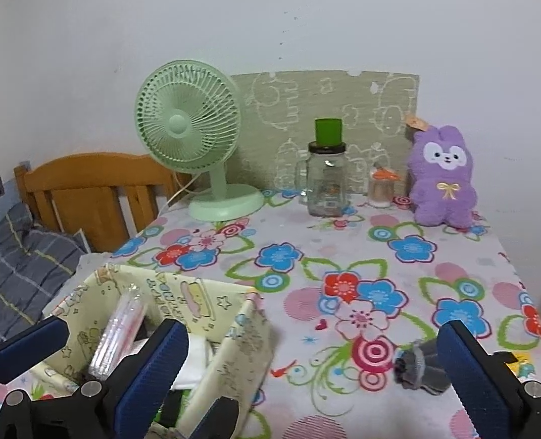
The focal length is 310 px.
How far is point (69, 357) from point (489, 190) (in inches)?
32.74

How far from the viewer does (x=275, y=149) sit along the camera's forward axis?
28.67 inches

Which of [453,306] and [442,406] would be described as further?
[453,306]

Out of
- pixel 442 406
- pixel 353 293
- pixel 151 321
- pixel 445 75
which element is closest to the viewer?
pixel 442 406

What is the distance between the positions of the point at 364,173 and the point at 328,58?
0.277 meters

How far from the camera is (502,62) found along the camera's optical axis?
0.471 m

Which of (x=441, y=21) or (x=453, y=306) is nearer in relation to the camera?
(x=453, y=306)

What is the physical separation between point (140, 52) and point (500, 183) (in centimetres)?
97.7

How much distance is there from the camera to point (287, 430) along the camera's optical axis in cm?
23.0

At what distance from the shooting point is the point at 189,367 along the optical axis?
0.824 ft

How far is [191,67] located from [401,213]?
484mm

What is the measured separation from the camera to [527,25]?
0.405m

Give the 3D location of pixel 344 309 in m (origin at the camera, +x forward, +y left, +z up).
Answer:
(0.367, -0.090, -0.111)

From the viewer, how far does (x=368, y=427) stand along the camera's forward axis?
22.0 centimetres

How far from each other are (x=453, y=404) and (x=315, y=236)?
36.6 centimetres

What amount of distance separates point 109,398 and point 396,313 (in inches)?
13.82

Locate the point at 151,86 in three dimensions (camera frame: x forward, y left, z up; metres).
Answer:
(0.503, 0.222, 0.241)

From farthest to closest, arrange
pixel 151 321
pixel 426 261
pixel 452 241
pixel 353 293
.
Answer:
pixel 452 241 > pixel 426 261 > pixel 353 293 > pixel 151 321

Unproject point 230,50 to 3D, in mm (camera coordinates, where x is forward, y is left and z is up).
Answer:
(651, 104, 394)

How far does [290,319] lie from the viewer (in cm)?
36.4

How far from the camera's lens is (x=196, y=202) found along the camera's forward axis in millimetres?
683

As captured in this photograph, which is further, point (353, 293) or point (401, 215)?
point (401, 215)

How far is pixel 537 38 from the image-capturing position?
1.335 ft
